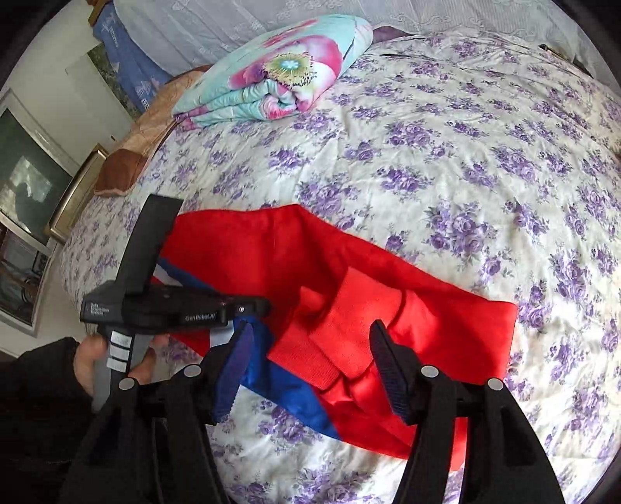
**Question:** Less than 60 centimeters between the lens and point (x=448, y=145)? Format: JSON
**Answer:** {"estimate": true}

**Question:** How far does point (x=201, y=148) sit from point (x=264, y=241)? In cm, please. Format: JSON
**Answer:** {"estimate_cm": 32.6}

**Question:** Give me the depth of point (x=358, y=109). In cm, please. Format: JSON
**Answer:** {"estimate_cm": 33.9}

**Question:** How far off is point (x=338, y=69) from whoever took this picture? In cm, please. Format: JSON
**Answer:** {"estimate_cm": 36.3}

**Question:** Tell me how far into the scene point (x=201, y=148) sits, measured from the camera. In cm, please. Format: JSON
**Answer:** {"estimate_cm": 42.5}

